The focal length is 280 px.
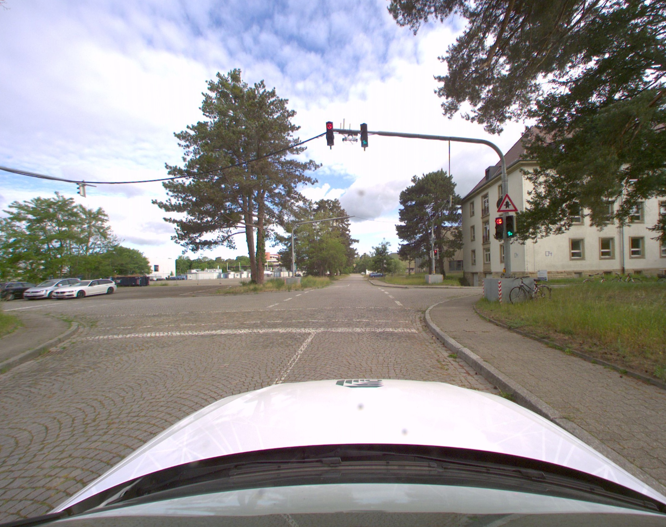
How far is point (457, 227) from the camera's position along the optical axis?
44734 millimetres

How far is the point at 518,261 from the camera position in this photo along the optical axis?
1105 inches

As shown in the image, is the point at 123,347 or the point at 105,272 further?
the point at 105,272

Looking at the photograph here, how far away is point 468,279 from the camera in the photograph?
136ft

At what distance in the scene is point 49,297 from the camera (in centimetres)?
2473

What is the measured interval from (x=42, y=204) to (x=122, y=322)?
31.7 m

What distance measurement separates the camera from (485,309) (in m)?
8.81

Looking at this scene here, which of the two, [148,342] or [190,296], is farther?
[190,296]

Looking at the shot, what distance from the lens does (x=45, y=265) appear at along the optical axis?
99.6ft

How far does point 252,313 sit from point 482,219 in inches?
1374

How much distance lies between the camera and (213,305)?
15.3m

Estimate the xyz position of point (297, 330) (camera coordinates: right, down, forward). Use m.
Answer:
(-0.93, 1.78, 7.67)

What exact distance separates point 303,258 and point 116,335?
53.2 metres

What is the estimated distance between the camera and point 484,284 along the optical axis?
11.3 metres

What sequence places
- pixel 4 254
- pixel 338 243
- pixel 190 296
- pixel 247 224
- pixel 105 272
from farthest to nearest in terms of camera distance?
pixel 338 243 > pixel 105 272 > pixel 4 254 > pixel 247 224 > pixel 190 296

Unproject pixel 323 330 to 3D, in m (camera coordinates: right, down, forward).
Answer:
(-0.22, 1.78, 7.61)

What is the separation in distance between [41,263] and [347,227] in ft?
177

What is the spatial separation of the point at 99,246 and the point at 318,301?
116ft

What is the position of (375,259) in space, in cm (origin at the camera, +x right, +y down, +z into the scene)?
(832, -76, 5232)

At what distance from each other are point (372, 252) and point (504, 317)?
48652 mm

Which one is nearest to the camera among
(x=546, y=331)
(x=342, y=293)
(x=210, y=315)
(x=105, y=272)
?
(x=546, y=331)

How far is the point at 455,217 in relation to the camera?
3804 centimetres

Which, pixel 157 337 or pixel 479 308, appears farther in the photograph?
pixel 479 308
